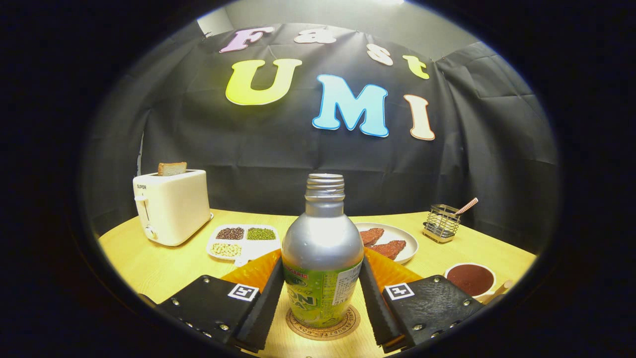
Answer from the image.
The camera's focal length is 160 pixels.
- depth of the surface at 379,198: 616 millimetres
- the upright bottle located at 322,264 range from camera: 89 millimetres
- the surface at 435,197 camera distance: 693 millimetres
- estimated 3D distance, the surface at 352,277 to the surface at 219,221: 423 millimetres
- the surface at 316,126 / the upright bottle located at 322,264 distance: 531 millimetres
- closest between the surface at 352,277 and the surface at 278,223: the surface at 352,277
